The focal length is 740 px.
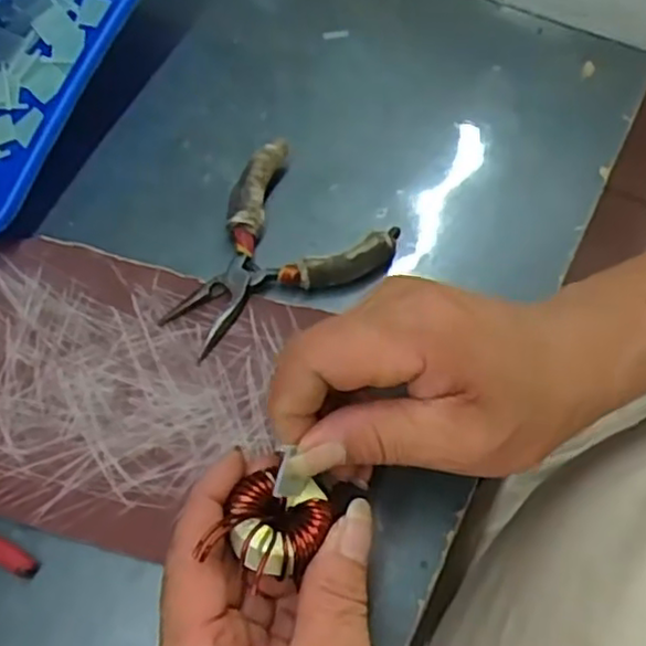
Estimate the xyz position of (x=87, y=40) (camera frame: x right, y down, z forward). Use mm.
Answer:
(-136, -163, 424)

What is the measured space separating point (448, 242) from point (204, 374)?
0.491ft

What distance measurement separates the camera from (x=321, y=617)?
0.25 m

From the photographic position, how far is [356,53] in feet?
1.50

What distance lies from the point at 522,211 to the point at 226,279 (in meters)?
0.17

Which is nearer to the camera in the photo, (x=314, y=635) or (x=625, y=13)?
(x=314, y=635)

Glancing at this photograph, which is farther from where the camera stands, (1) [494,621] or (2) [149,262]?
(2) [149,262]

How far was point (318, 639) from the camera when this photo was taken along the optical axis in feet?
0.80

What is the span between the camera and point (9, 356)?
1.211ft

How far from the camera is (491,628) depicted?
12.67 inches

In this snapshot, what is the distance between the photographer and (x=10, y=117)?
0.42m

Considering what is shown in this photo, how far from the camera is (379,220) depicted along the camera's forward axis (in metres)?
0.40

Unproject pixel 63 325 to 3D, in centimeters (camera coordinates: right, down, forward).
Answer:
(-13.2, 0.1, 37.6)

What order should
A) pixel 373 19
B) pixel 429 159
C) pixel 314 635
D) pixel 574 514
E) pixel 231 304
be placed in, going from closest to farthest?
1. pixel 314 635
2. pixel 574 514
3. pixel 231 304
4. pixel 429 159
5. pixel 373 19

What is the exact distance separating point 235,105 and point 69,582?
0.28 meters

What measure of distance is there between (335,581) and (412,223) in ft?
0.69

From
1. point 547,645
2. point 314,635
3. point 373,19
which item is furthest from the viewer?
point 373,19

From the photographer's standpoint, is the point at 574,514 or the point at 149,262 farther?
the point at 149,262

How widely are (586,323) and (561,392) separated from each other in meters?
0.03

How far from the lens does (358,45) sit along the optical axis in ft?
1.51

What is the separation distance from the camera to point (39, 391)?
1.186ft

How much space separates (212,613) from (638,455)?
0.20 metres

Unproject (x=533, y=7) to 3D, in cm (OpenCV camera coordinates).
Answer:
(13.3, -20.0, 46.6)
